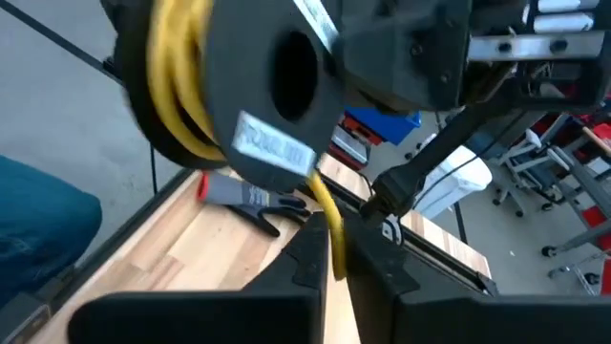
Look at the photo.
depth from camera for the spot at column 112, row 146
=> 140.3 centimeters.
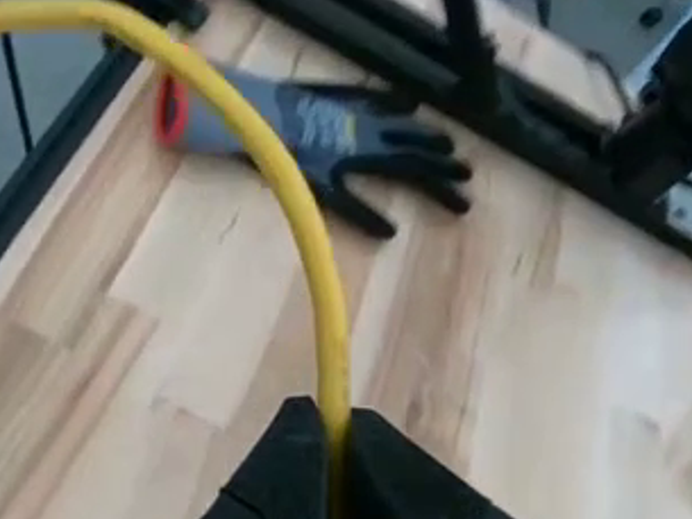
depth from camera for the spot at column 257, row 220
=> 43.4 centimeters.
